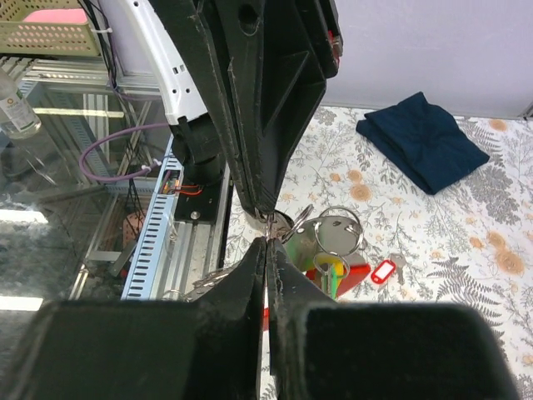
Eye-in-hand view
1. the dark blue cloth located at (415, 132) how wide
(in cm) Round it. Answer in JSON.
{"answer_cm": 21}
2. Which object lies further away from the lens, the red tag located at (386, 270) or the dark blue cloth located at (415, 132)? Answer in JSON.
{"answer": "dark blue cloth"}
